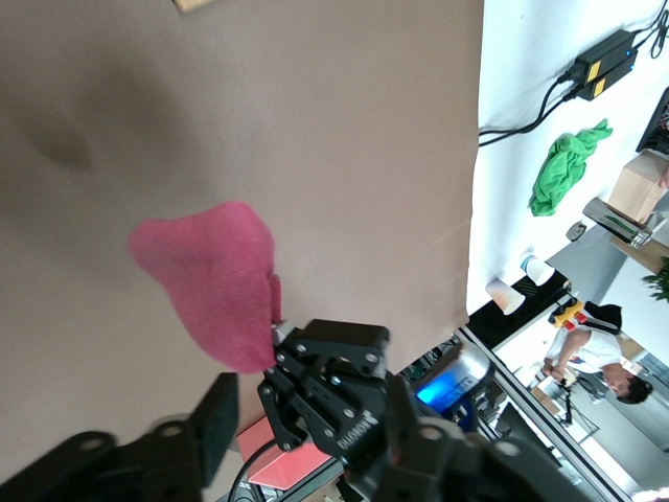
Distance of pixel x=52, y=248 relative to pixel x=286, y=423 (mm)? Roughly is fine. Just the number.
307

Depth reading at pixel x=156, y=92 (mm)? Roughly is fine. Just the number.
373

Find the distance between pixel x=526, y=227 and the camera. Use mm. Roughly is fine. Just the number.
1048

what is distance of pixel x=523, y=263 to the camera
Use mm. Roughly is fine. Just the number.
1183

Tell me how far into the scene pixel x=286, y=423 sits, measured from the camera. Use mm. Roughly is fine. Just the number.
308

How far away does pixel x=40, y=175 sit from the point where this was shot (mm)? Roughly is fine. Just the number.
364

Estimate how far from the lens pixel x=52, y=248 is. Use mm. Roughly is fine. Just the number.
413

